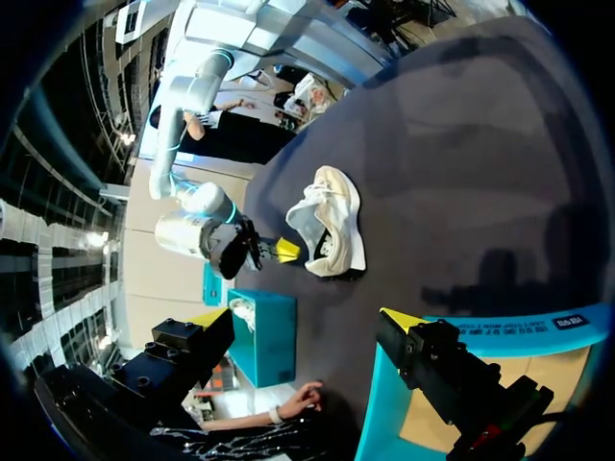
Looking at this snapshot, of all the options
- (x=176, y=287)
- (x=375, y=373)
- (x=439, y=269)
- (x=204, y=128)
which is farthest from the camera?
(x=176, y=287)

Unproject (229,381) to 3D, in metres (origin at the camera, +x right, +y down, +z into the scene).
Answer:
(-1.674, 3.201, 3.361)

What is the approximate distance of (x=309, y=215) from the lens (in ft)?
1.42

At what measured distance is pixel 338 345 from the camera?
0.44m

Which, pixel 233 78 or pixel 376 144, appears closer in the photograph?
pixel 376 144

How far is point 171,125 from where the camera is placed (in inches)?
20.84

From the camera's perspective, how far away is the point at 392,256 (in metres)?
0.37

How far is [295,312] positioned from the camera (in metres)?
0.61

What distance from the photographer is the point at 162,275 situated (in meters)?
1.93

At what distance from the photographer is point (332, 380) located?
43.0cm

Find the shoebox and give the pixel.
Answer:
(384, 404)

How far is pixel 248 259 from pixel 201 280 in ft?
7.23

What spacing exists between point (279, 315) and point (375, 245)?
0.36 metres

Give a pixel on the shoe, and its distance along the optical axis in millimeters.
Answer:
(327, 221), 402 millimeters

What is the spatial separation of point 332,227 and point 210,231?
252 millimetres

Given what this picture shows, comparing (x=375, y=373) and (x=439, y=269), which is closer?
(x=375, y=373)

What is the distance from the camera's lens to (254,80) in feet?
7.84

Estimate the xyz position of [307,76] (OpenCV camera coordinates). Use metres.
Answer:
(0.015, -2.046, 2.028)

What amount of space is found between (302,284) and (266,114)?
2.88 metres
